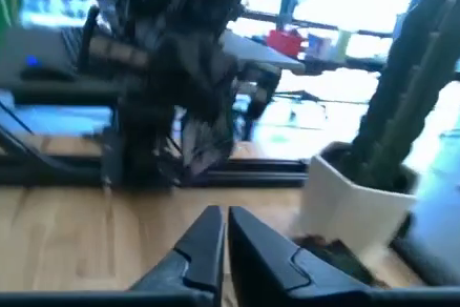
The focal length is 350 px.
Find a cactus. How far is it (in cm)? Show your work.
Pixel: (430, 44)
Edges: (387, 62), (440, 89)
Apparent size = sqrt((440 - 387)^2 + (89 - 62)^2) = 59 px
Physical size: about 6.2 cm
Distance = focal length * physical size / apparent size = 350 * 6.2 / 59 = 36.8 cm
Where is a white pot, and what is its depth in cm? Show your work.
Pixel: (353, 212)
Edges: (304, 191), (396, 230)
Apparent size = sqrt((396 - 304)^2 + (230 - 191)^2) = 100 px
Physical size: about 12.2 cm
Distance = focal length * physical size / apparent size = 350 * 12.2 / 100 = 42.7 cm
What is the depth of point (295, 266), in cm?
6.9
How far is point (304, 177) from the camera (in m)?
0.645
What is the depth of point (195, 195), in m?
0.563
